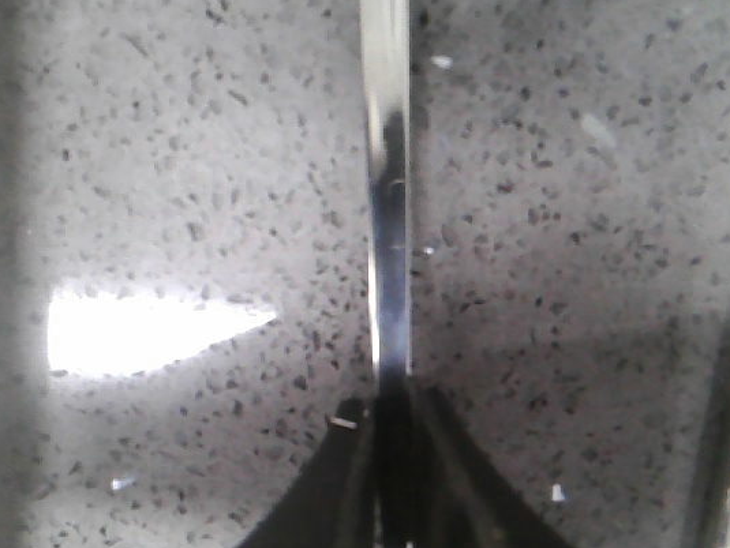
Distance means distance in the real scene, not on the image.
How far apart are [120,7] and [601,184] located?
9.0 cm

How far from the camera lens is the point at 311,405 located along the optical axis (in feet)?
0.414

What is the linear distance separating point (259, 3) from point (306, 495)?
0.268 ft

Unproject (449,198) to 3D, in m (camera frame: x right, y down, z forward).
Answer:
(0.015, -0.014, 0.121)

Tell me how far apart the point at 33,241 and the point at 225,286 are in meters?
0.034

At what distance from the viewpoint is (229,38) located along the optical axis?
11.7 cm

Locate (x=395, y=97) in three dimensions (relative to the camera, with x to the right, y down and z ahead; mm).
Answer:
(5, -31, 117)

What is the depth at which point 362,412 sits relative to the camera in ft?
0.349

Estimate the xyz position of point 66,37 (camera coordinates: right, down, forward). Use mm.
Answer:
(-51, -40, 116)

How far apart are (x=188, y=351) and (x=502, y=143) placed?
0.224ft

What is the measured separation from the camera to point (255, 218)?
0.398ft

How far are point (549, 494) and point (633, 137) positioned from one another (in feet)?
0.226

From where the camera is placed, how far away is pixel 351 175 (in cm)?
12.0

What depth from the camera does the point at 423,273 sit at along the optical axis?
12.3 centimetres

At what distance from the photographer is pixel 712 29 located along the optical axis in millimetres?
118

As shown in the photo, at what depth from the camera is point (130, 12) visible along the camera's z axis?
11.6 cm

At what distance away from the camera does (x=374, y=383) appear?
12.4cm
